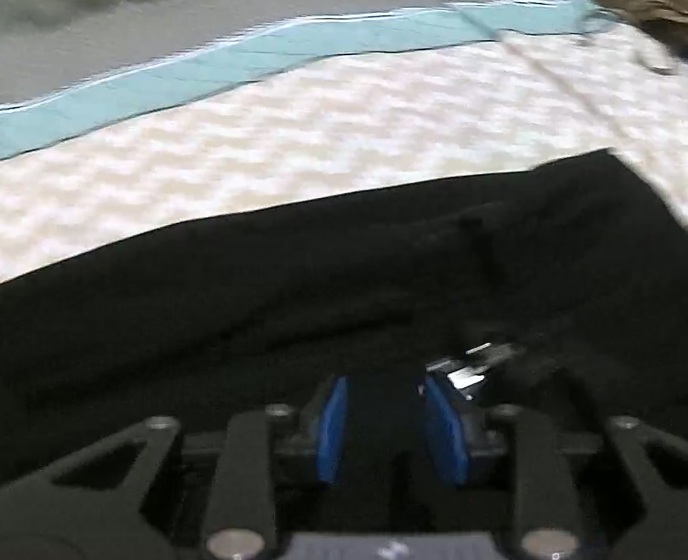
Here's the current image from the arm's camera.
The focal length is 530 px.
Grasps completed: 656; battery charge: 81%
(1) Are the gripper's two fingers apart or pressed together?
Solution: The two fingers are apart, with a gap between them.
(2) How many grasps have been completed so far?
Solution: 656 grasps
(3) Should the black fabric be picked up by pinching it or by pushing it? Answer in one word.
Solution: Pinching
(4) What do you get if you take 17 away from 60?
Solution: It's 43
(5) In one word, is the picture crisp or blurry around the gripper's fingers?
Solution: Blurry
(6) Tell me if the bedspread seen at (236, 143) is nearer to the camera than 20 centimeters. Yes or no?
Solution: no
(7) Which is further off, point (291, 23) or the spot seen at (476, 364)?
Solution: point (291, 23)
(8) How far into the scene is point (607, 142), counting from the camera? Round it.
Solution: 35 centimeters
